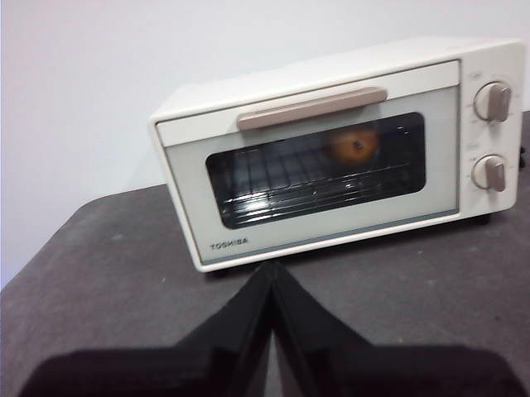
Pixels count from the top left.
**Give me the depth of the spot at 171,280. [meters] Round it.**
0.47 m

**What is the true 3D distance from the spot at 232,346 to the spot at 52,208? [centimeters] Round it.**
87 cm

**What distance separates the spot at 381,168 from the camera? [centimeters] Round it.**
39 cm

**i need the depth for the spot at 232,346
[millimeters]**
78 mm

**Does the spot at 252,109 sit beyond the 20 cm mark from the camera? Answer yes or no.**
yes

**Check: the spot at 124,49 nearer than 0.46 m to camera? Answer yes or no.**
no

